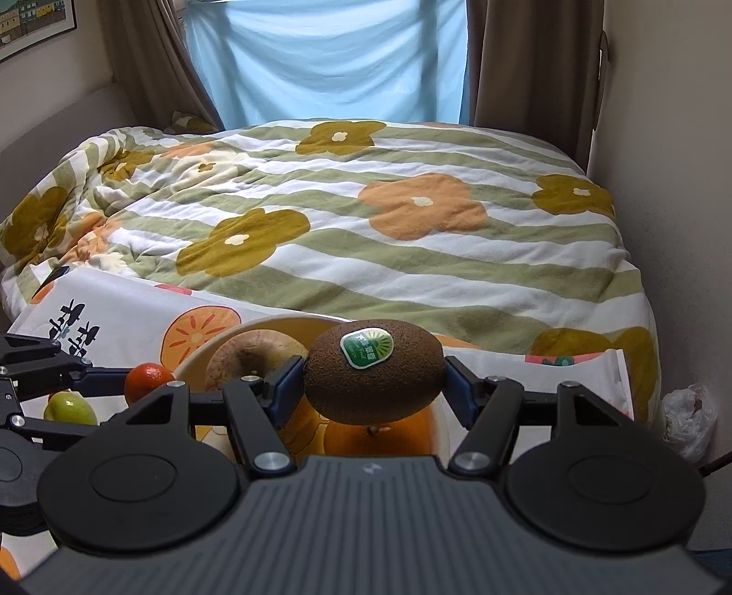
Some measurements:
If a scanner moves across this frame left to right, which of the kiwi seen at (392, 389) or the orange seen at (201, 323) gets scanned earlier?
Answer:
the orange
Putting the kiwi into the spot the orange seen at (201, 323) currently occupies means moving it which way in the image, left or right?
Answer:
left
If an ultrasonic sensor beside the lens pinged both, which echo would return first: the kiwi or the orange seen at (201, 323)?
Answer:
the kiwi
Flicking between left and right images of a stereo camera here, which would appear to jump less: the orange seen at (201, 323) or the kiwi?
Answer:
the orange
